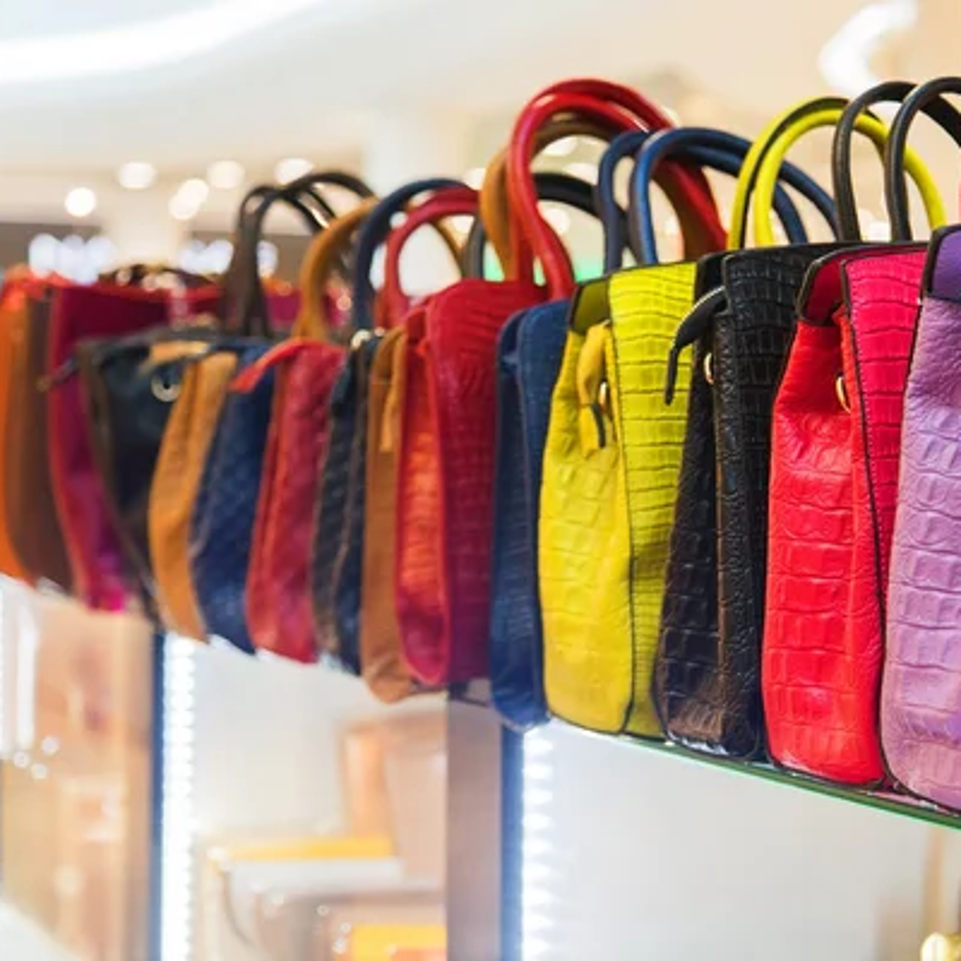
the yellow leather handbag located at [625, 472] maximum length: 0.37 metres
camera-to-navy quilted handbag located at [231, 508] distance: 2.06 metres
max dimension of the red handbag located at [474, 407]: 0.39 metres
